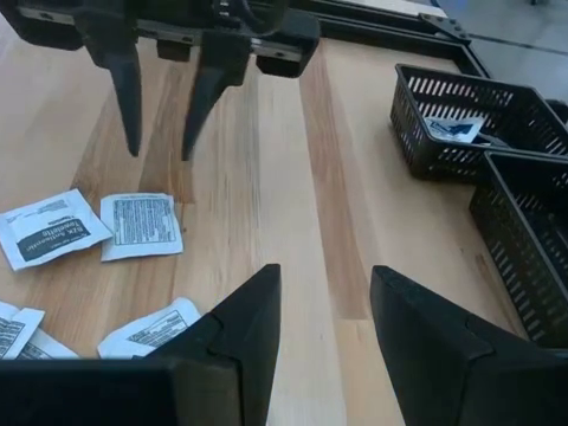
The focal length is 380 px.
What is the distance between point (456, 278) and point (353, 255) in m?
0.079

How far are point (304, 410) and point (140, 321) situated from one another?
101mm

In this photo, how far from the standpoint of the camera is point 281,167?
317 mm

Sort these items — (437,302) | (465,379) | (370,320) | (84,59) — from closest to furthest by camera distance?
(465,379) < (437,302) < (370,320) < (84,59)

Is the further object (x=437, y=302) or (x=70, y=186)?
(x=70, y=186)

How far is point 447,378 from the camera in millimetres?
64

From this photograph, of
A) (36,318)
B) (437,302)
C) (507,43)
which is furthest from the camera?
(507,43)

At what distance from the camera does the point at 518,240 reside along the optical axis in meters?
0.256

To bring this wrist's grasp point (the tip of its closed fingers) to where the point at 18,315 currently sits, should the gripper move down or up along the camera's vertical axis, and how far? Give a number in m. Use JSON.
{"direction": "down", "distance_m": 0.034}

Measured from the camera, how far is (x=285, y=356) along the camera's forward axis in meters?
0.217

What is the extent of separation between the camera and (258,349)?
0.234 ft

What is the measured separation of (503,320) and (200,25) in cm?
27.6

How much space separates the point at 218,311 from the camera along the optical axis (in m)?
0.075

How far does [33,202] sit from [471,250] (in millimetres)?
316

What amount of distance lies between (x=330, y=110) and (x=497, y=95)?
0.567 feet

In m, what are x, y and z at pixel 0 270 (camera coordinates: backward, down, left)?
(-0.216, 0.032, 0.160)

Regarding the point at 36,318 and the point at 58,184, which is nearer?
the point at 36,318

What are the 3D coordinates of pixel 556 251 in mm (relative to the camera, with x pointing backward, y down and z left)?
(-313, 32, -228)

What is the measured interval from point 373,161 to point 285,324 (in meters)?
0.182

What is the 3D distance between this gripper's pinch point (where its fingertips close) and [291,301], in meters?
0.136

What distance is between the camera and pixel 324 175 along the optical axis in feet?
1.052

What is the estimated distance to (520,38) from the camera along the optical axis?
3.189 m

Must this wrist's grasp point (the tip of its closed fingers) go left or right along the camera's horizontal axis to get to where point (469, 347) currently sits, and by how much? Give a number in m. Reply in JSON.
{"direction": "right", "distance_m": 0.017}

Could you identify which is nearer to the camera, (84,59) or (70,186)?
(70,186)

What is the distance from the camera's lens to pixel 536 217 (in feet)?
1.107

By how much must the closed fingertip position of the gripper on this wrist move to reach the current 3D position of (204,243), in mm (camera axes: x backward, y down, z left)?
(-146, 1, 65)

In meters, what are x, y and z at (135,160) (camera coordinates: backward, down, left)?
(-0.291, -0.040, 0.112)
